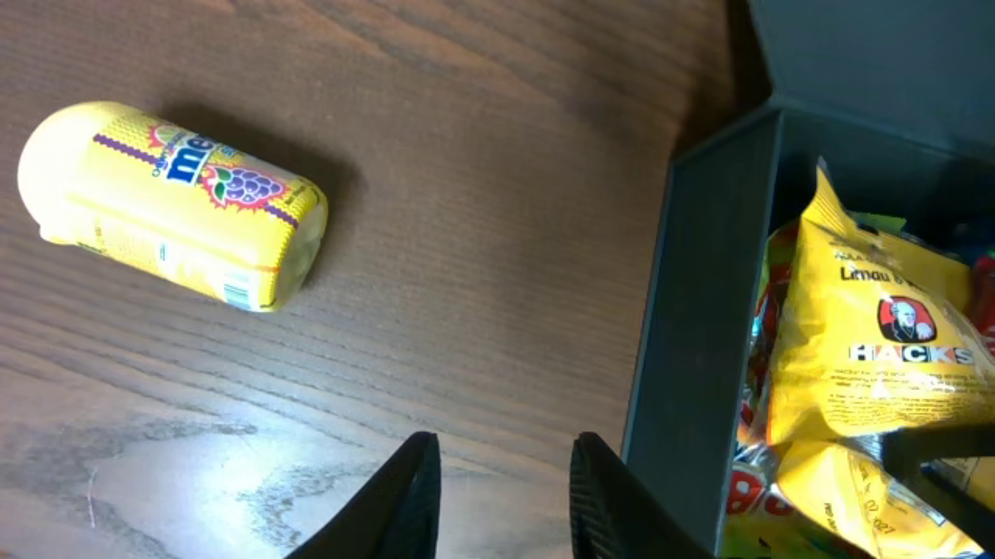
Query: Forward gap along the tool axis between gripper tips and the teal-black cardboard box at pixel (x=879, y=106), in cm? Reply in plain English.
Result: Looking down the gripper's axis, the fingertips are behind the teal-black cardboard box at pixel (x=879, y=106) by 12.6 cm.
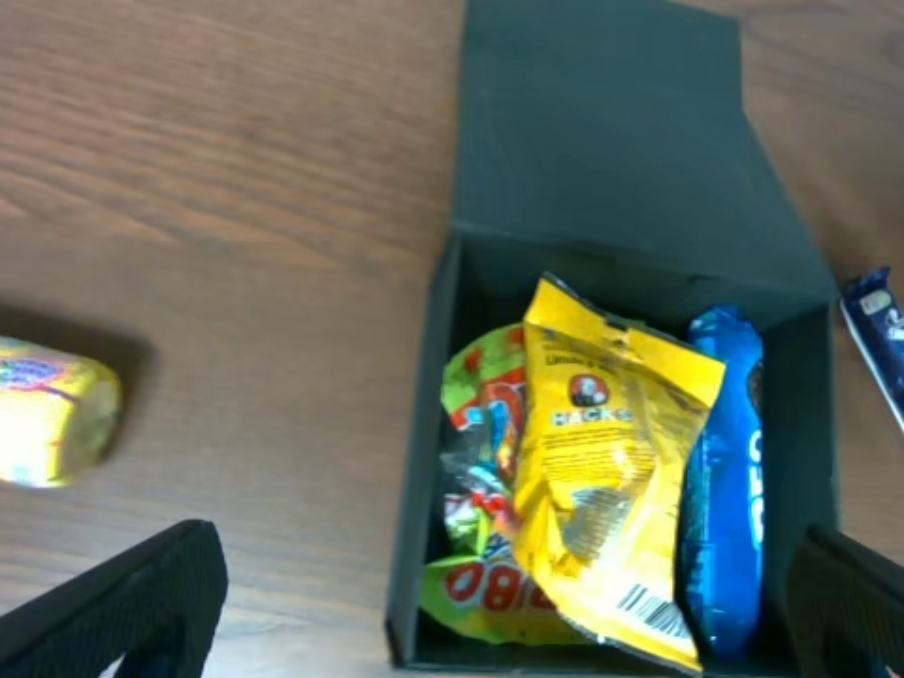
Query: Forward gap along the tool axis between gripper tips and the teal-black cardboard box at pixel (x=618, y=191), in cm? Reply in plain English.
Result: Looking down the gripper's axis, the fingertips are behind the teal-black cardboard box at pixel (x=618, y=191) by 25.2 cm.
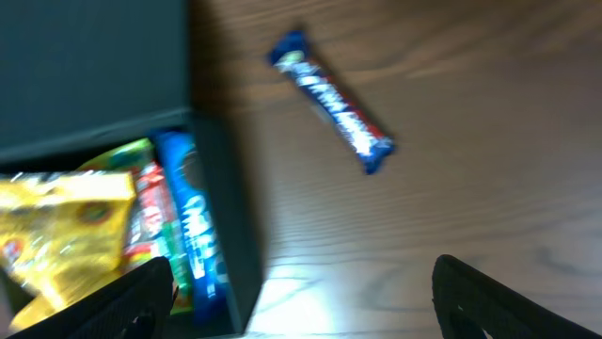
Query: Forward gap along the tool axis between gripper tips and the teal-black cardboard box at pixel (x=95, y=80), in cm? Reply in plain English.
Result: Looking down the gripper's axis, the fingertips are behind the teal-black cardboard box at pixel (x=95, y=80) by 17.7 cm.
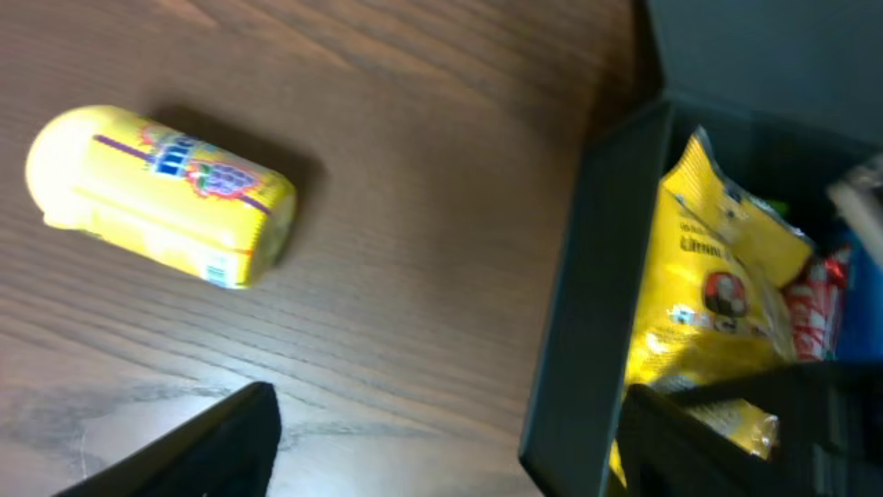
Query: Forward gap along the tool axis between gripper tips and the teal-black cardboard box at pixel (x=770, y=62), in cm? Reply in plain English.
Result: Looking down the gripper's axis, the fingertips are behind the teal-black cardboard box at pixel (x=770, y=62) by 15.5 cm.
